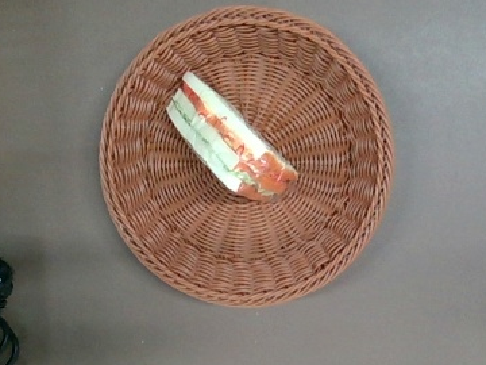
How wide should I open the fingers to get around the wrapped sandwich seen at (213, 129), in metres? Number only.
0.053

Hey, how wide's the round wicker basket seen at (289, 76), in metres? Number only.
0.288

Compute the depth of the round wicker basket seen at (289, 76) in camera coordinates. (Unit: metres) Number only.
0.533

